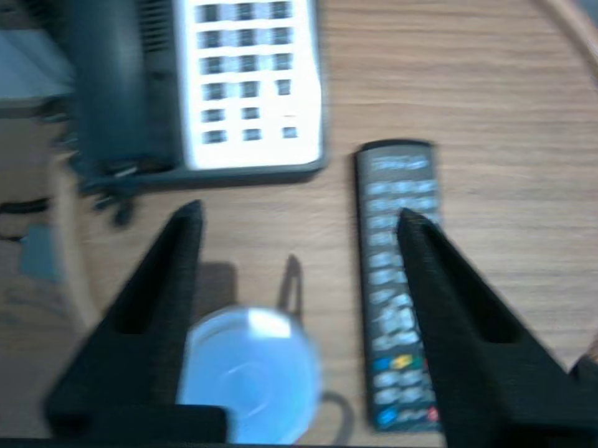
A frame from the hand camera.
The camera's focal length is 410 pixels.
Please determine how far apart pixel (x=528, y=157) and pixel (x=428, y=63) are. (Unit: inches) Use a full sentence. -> In the real scene, pixel (x=528, y=157) and pixel (x=428, y=63) are separated by 3.8 inches, point to point.
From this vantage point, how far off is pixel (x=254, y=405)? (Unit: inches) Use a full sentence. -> From the lens, pixel (x=254, y=405) is about 7.8 inches away.
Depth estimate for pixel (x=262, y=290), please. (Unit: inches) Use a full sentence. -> The depth of pixel (x=262, y=290) is 10.4 inches.
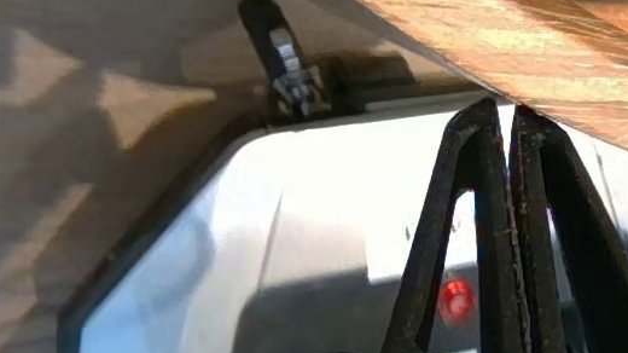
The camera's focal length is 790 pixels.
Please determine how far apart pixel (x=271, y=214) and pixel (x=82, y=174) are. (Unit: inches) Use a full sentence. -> In the real scene, pixel (x=271, y=214) and pixel (x=82, y=174) are separated by 11.8 inches, point to point.
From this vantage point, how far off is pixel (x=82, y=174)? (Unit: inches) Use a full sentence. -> From the lens, pixel (x=82, y=174) is about 28.6 inches away.
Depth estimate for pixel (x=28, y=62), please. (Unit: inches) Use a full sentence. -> The depth of pixel (x=28, y=62) is 27.7 inches.
